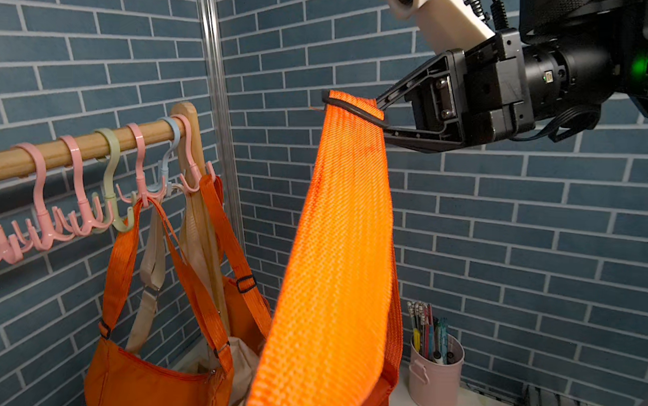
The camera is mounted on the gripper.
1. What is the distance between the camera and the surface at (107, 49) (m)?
0.572
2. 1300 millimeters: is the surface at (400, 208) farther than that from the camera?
No
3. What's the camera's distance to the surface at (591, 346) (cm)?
71.5
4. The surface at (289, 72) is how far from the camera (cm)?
76.8
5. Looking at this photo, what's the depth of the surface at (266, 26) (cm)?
75.3
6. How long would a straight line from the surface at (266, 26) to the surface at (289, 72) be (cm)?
11.1
